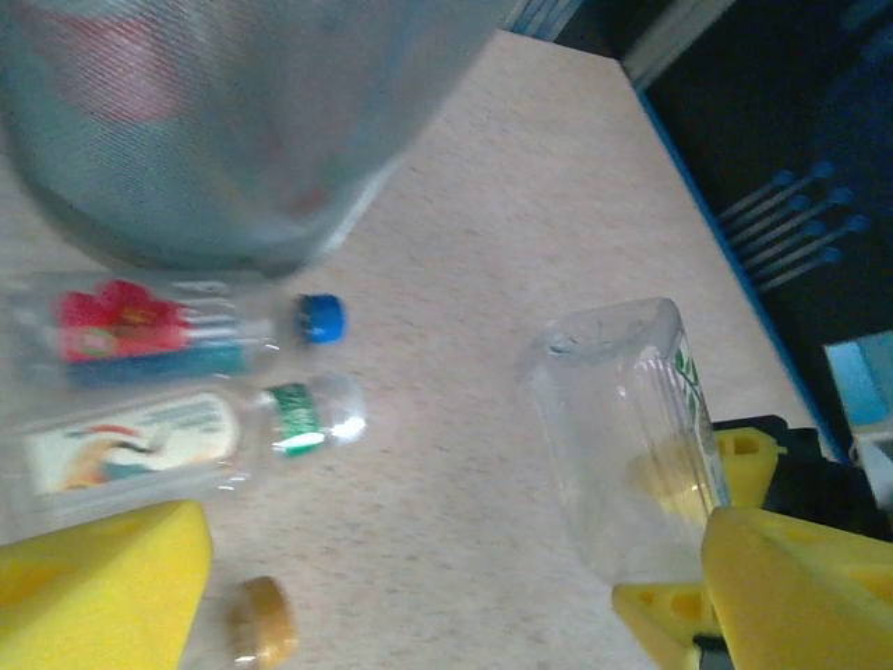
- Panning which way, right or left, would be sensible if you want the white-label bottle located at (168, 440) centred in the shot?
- left
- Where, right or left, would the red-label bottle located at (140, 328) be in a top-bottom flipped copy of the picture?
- left
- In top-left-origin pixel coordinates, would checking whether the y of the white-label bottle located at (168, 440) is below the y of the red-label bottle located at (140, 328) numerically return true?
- no
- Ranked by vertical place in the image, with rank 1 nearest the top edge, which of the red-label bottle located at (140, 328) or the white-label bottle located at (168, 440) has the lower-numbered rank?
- the red-label bottle
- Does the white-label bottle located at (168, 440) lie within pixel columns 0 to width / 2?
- yes
